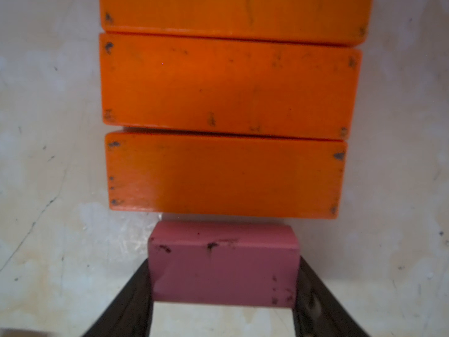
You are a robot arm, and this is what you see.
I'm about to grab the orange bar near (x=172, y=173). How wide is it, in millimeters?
28 mm
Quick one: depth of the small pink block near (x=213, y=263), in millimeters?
83 mm
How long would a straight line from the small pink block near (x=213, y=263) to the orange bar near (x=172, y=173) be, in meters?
0.037 m
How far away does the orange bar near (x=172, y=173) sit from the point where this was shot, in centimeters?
8.0 cm
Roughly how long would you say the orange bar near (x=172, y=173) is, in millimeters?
89 mm
